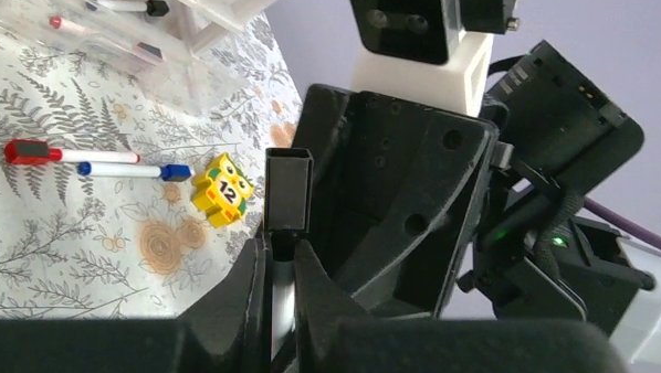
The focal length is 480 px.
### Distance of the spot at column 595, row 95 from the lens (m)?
0.229

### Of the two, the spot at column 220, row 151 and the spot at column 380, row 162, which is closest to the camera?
spot at column 380, row 162

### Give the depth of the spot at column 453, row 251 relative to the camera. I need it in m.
0.187

